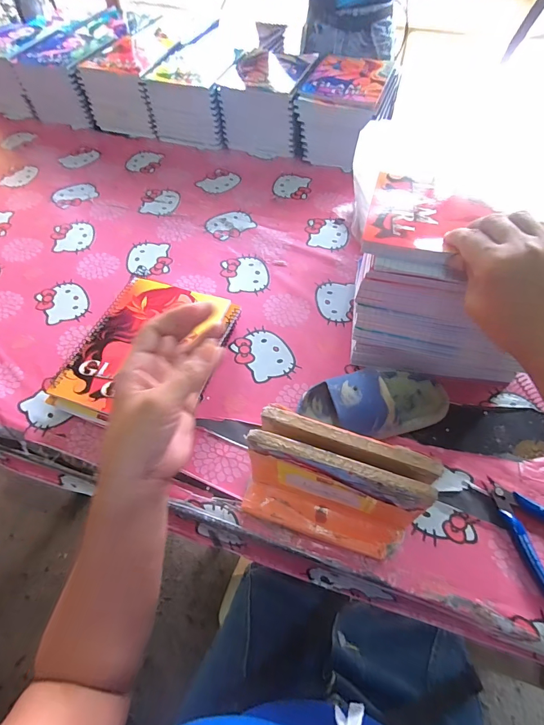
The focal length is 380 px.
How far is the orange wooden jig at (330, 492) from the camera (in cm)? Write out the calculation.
Edge pixels: (246, 438), (436, 500)
True size: about 18.5 cm
Size in pixels = sqrt((436 - 246)^2 + (500 - 438)^2) = 200 px
Distance from the camera = focal length * true size / size in pixels = 380 * 18.5 / 200 = 35.1 cm
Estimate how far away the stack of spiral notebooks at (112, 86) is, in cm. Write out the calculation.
Edge pixels: (118, 40), (153, 138)
True size: about 23.8 cm
Size in pixels = sqrt((153 - 118)^2 + (138 - 40)^2) = 104 px
Distance from the camera = focal length * true size / size in pixels = 380 * 23.8 / 104 = 87.0 cm
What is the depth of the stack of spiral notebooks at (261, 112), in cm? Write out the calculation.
Edge pixels: (269, 52), (269, 158)
True size: about 22.5 cm
Size in pixels = 158 - 52 = 106 px
Distance from the camera = focal length * true size / size in pixels = 380 * 22.5 / 106 = 80.7 cm
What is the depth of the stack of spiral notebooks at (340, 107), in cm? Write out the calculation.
Edge pixels: (346, 57), (346, 172)
True size: about 23.2 cm
Size in pixels = 172 - 57 = 115 px
Distance from the camera = focal length * true size / size in pixels = 380 * 23.2 / 115 = 76.7 cm
